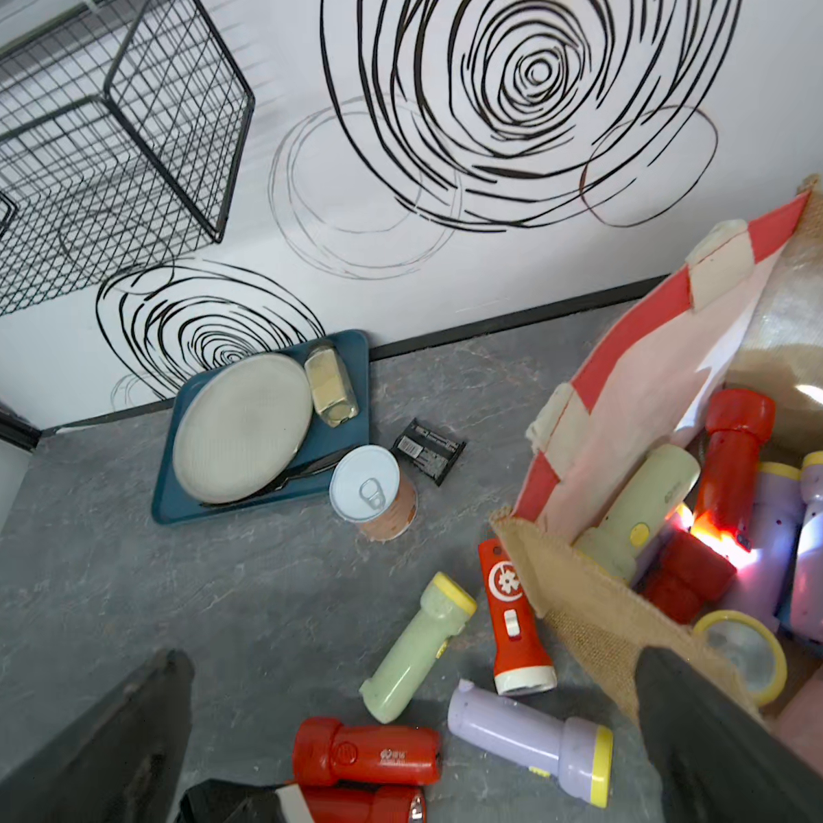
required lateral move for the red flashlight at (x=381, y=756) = Left
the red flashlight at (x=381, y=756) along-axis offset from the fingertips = 148 mm
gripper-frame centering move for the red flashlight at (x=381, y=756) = 29 mm to the left and 302 mm down
